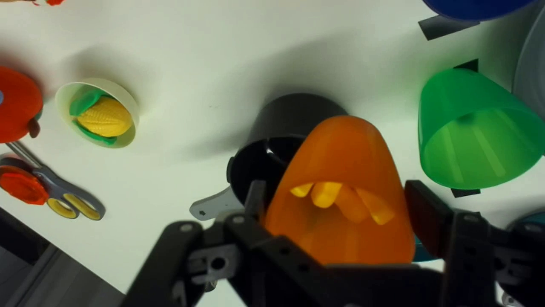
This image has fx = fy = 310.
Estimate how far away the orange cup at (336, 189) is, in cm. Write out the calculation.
Actual size ≈ 6.1 cm
Endpoints: (276, 190), (402, 189)
Size in pixels = sqrt((402 - 276)^2 + (190 - 189)^2) = 126 px
Distance from the camera = focal length * actual size / size in pixels = 310 * 6.1 / 126 = 15.0 cm
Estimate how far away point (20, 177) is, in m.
0.435
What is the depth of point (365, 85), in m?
0.287
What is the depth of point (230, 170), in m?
0.277
